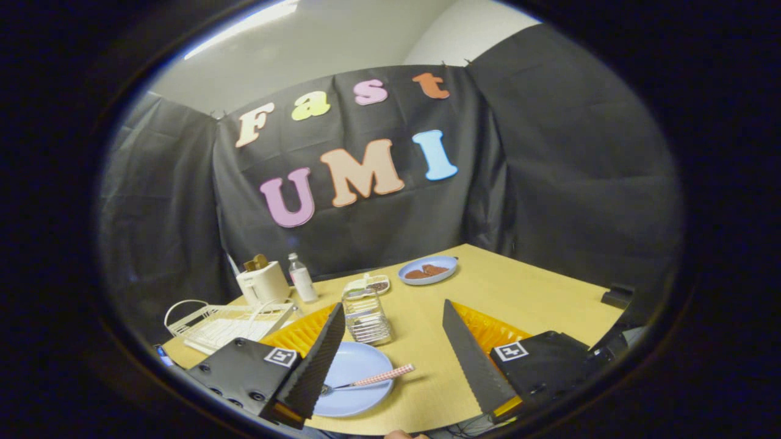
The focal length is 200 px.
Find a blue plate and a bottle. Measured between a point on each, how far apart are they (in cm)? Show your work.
Blue plate: at (443, 261), depth ≈ 65.1 cm
Bottle: at (299, 273), depth ≈ 57.2 cm
Difference in the image plane ≈ 46.8 cm
Depth difference = 65.1 − 57.2 = 7.9 cm
Straight-line distance = √(difference in the image plane² + depth difference²) = √(46.8² + 7.9²) = 47.5 cm
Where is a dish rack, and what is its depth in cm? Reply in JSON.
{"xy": [259, 317], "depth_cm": 45.8}
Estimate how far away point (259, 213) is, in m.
0.91
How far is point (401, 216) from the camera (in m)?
0.98
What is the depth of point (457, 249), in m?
0.78
